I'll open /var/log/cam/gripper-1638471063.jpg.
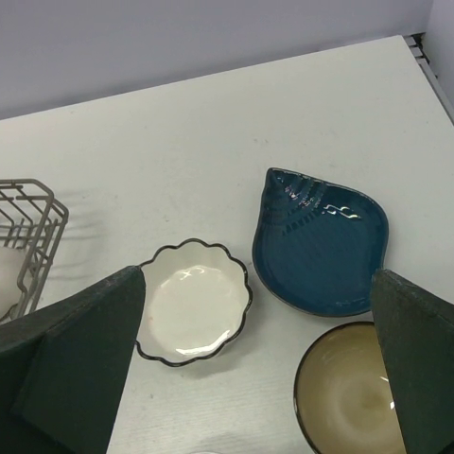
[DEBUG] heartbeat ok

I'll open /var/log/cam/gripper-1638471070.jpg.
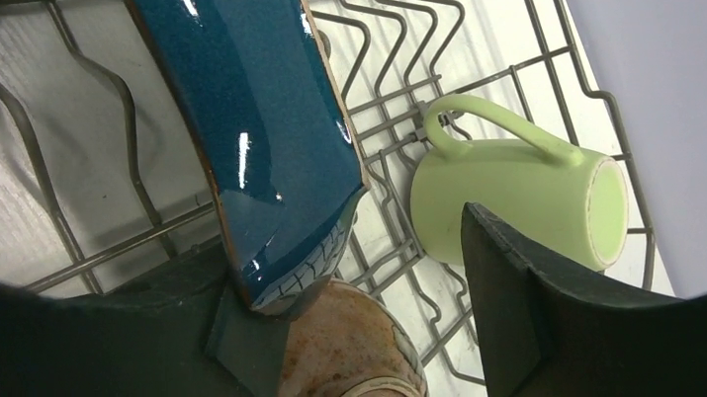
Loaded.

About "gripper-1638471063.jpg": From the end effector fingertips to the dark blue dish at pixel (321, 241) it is 34.0 centimeters.
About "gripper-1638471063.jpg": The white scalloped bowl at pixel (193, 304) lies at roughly 47.1 centimeters from the camera.
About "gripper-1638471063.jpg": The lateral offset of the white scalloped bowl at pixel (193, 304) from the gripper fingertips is 7.8 centimeters left.
